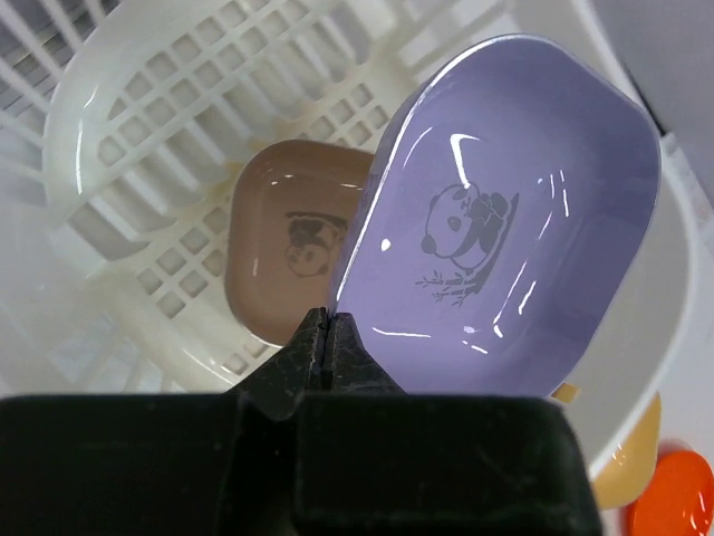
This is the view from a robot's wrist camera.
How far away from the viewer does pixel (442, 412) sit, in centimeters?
3.4 centimeters.
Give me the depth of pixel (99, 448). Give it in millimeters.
32 millimeters.
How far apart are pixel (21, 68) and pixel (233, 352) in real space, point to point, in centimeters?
21.3 centimeters.
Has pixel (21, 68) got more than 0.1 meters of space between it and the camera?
Yes.
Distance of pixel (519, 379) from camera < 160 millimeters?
No.
